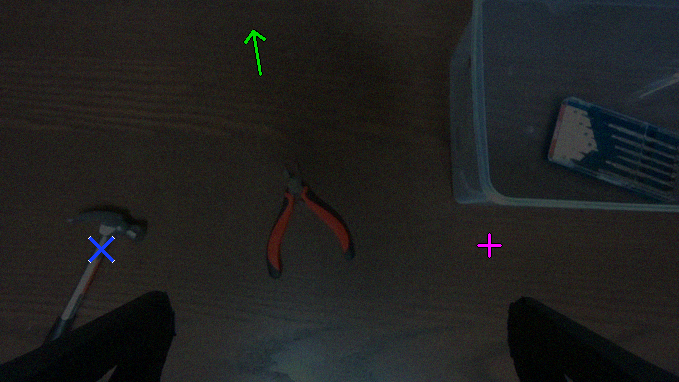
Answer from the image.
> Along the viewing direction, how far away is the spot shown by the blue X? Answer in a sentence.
It's 32 centimeters away.
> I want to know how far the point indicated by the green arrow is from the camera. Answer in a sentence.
That's 37 centimeters.
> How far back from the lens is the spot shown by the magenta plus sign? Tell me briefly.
34 centimeters.
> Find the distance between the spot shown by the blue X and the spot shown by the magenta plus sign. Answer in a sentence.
That's roughly 38 centimeters.
